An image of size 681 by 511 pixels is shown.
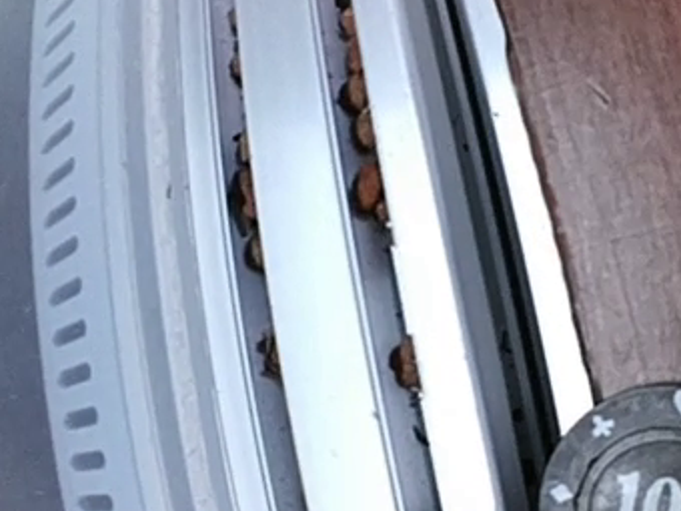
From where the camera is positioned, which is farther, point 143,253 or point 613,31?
point 143,253

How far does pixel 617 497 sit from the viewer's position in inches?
3.43

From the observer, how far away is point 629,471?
8.7 cm

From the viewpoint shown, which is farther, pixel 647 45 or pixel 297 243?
pixel 297 243

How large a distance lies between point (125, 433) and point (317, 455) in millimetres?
57

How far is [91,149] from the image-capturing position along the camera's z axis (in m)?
0.17

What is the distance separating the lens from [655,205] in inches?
3.50

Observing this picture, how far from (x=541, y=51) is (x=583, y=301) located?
40 mm

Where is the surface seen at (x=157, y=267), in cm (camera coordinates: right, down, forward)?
(-4.1, 0.2, 15.0)

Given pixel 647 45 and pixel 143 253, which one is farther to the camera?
pixel 143 253

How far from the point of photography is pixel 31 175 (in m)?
0.19

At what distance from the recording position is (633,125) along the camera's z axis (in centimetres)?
9.2

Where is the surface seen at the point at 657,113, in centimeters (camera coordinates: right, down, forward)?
(4.5, -2.1, 9.0)

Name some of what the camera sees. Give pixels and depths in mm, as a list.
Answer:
- metal rail (301, 341): 126 mm

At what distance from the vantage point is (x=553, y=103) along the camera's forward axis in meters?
0.10

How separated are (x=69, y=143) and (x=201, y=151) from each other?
0.184 ft

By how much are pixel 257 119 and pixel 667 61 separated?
80 mm

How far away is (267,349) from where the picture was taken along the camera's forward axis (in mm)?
134
